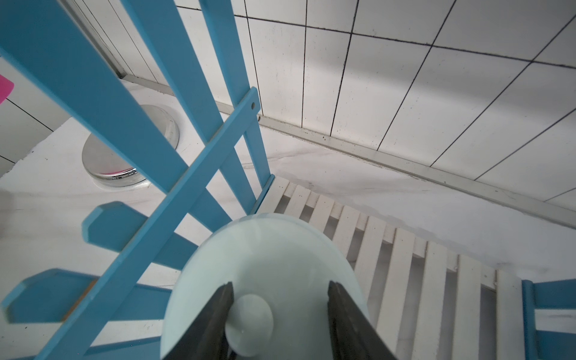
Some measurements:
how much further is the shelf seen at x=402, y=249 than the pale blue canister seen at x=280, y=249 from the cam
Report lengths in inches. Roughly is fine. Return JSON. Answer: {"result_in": 4}
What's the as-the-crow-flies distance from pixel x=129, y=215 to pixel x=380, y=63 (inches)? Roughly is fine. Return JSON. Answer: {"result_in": 11}
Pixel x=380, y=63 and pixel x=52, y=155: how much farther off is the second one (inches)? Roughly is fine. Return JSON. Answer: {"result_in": 5}
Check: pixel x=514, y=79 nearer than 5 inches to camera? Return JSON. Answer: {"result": false}
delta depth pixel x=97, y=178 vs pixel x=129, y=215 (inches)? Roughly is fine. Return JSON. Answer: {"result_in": 8}
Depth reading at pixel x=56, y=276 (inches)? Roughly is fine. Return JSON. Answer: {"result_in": 4}
